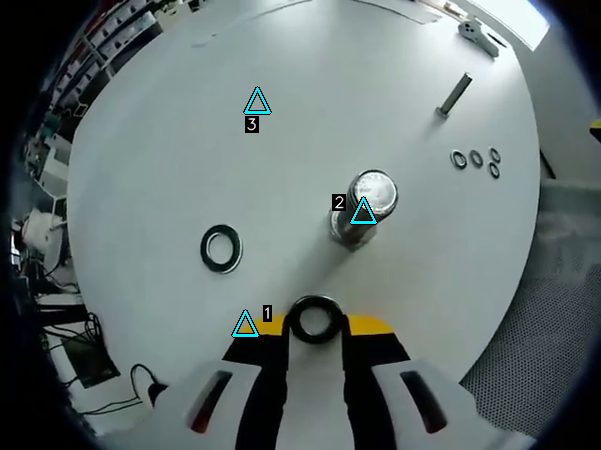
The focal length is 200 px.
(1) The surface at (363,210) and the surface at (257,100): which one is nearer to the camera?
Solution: surface at (363,210)
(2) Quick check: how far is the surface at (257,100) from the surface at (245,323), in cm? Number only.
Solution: 20
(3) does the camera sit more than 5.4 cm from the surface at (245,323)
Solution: yes
